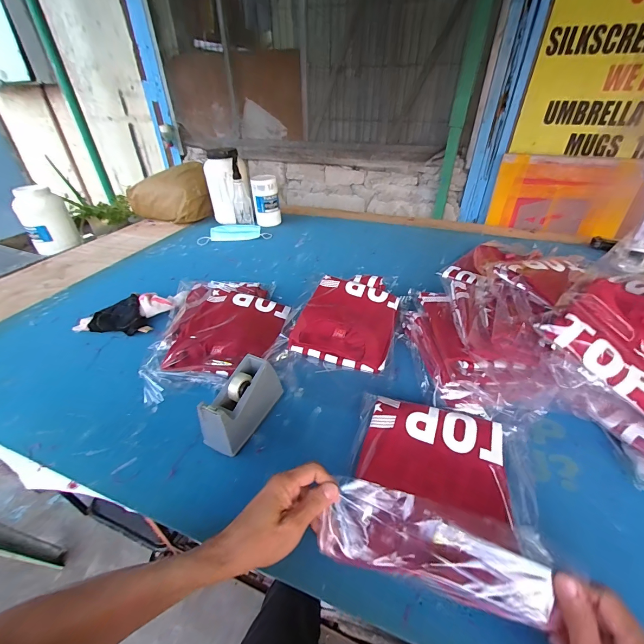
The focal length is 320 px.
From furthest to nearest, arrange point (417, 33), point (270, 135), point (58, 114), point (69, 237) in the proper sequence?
point (58, 114) > point (270, 135) > point (69, 237) > point (417, 33)

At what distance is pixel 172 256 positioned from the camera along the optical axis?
104.6 centimetres

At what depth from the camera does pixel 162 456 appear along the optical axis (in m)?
0.471

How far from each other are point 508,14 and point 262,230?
1057 millimetres

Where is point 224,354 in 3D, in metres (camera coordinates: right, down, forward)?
(-0.188, 0.063, 0.620)

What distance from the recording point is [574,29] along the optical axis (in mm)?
970

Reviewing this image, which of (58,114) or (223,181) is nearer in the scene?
(223,181)

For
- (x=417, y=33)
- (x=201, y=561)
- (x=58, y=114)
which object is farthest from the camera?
(x=58, y=114)

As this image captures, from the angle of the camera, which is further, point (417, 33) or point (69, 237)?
point (69, 237)

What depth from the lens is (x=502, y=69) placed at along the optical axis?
109.6 centimetres

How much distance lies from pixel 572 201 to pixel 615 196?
121mm

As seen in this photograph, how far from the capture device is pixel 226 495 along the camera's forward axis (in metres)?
0.439

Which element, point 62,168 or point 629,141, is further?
point 62,168

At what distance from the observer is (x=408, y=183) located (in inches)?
54.93

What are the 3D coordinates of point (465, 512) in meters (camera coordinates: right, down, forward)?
(0.172, 0.228, 0.383)

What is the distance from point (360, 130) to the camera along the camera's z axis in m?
1.404

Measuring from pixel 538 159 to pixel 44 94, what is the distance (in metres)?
2.704

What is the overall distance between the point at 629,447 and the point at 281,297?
0.703 metres

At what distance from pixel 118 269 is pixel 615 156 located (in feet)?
5.451

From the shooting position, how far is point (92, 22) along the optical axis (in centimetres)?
157.9

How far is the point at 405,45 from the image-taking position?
1.202m

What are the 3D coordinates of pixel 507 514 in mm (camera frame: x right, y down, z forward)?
(217, 226, 376)

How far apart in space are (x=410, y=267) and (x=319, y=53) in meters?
1.035
